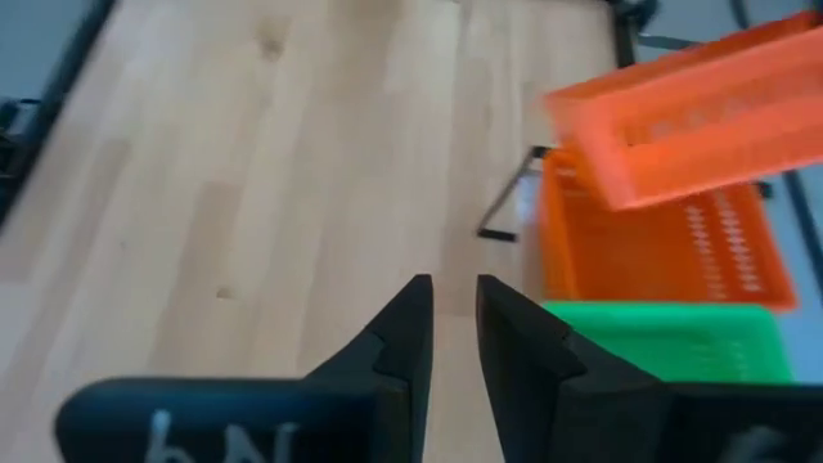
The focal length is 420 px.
Input: How far do the arm's fingertips sit from the green baskets @ (669, 337)?
A) 0.11 m
B) 0.25 m
Output: B
